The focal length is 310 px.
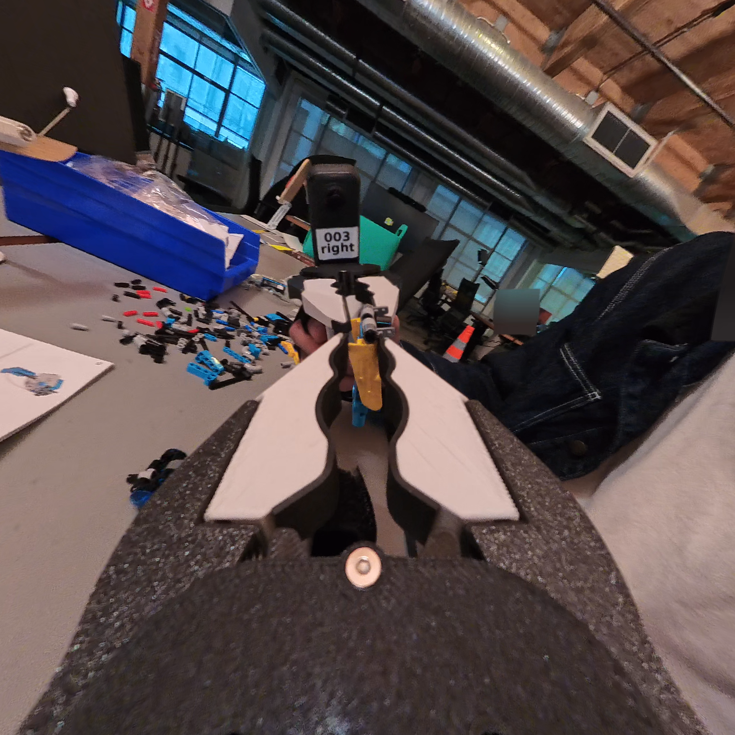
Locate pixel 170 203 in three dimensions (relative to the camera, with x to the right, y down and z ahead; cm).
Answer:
(-31.9, -26.5, 50.0)

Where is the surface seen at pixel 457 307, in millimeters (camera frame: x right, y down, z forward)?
(1115, -746, 3813)

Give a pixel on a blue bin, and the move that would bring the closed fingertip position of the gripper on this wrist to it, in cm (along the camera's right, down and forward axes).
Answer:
(119, 222), offset (-33.7, -18.2, 26.6)

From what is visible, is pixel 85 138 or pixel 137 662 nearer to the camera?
pixel 137 662

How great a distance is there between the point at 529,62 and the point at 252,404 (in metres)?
4.115

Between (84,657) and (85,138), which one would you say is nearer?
(84,657)

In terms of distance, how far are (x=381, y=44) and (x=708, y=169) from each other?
4.098m

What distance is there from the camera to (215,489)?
6.8 cm

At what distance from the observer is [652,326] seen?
309 mm

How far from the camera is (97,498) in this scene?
183 millimetres

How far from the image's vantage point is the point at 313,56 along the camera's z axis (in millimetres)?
4405

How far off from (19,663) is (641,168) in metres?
4.534

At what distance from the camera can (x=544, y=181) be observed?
14.856 ft

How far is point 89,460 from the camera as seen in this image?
200mm

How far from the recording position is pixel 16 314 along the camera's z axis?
278mm

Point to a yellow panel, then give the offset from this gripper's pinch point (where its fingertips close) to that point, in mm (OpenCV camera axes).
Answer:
[366,374], offset (-1, 18, 2)

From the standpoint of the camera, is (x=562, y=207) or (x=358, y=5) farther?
(x=562, y=207)

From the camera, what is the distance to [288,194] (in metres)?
1.471

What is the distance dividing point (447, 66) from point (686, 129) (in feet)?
8.326
